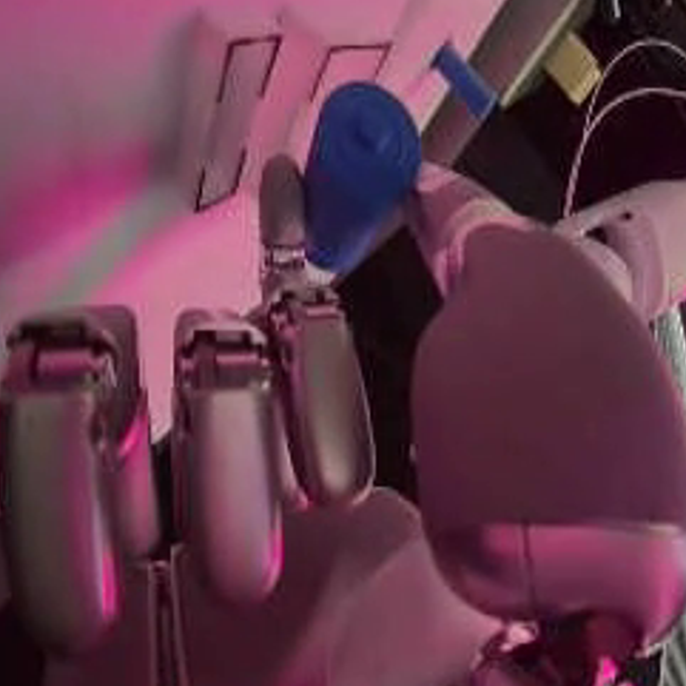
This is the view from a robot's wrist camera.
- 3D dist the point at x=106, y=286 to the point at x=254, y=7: 9.5 cm
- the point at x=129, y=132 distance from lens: 9.0 cm
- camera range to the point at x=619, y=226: 30.0 cm
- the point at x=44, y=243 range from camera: 9.0 cm
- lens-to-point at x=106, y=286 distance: 12.8 cm
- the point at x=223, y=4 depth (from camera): 8.2 cm
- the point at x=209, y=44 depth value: 8.3 cm
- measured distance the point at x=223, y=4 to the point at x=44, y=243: 7.4 cm
